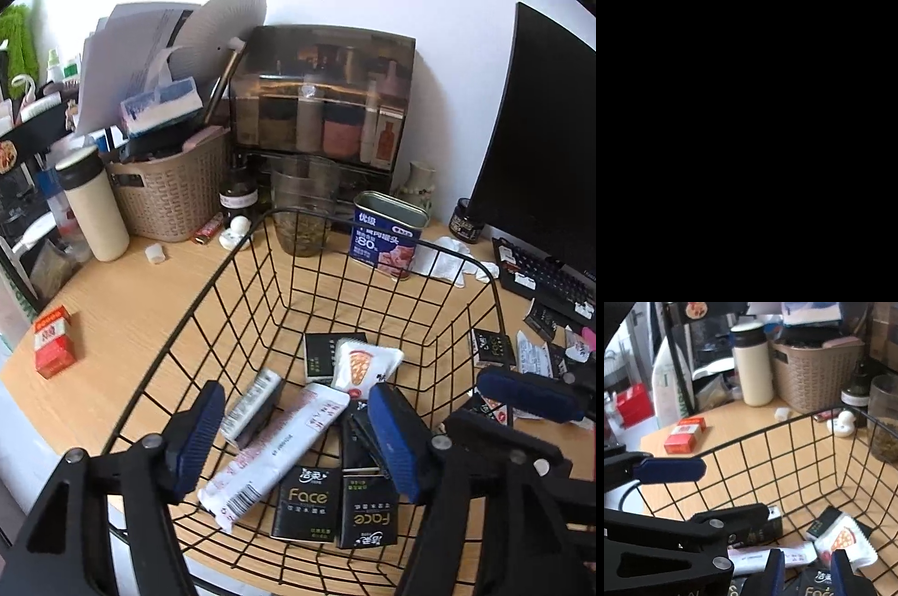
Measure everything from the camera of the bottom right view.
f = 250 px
Tell me the distance from the viewpoint to the long white sachet at [757, 558].
(A) 23.9 centimeters (B) 15.4 centimeters
(A)
Who is nearer to the camera, point [831, 591] or point [724, 553]?
(A) point [724, 553] (B) point [831, 591]
(A)
Find the distance between point [718, 476] and the camera.
(A) 121.0 centimeters (B) 39.5 centimeters (C) 22.6 centimeters (D) 69.1 centimeters
(B)
From where this photo was taken, how far away is point [680, 444]?
(A) 45.1 centimeters (B) 64.8 centimeters
(A)
Please tell me the depth of point [735, 385] as seen from the camera.
(A) 65.2 centimeters (B) 37.3 centimeters
(A)
